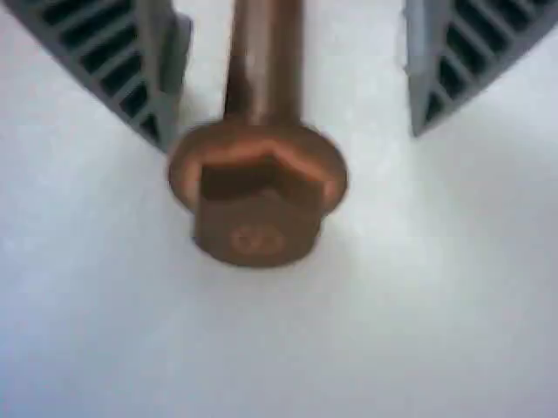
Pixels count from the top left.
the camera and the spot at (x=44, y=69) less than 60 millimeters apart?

Nope.

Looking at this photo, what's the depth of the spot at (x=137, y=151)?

112 millimeters.

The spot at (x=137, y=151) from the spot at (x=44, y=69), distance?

~30 millimeters

